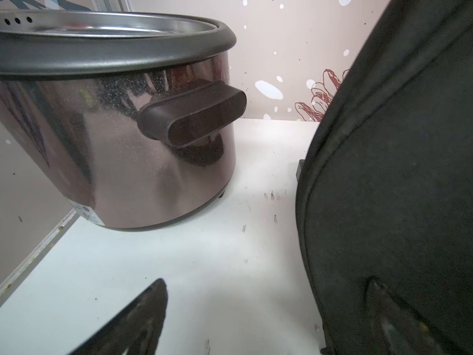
**am I lined up on the steel cooker pot located at (108, 91) to within 0.05 m
Return a boolean.**
False

**How far is the steel cooker pot located at (108, 91) beyond where the jaws currently end, along the gripper axis? A rough figure will do.**
0.07 m

